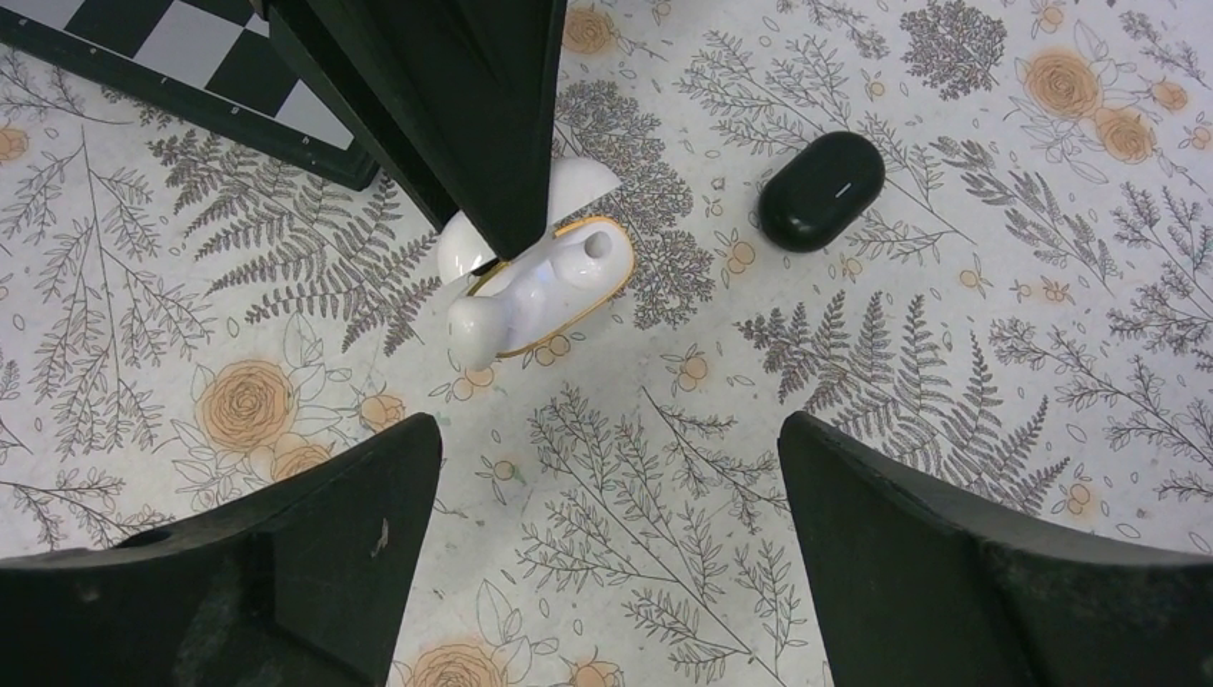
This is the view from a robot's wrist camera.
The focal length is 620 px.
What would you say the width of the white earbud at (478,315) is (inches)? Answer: about 0.6 in
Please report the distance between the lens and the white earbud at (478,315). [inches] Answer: about 6.0 in
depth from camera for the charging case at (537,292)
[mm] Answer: about 164 mm
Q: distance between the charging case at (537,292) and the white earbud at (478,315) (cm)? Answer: about 1.8 cm
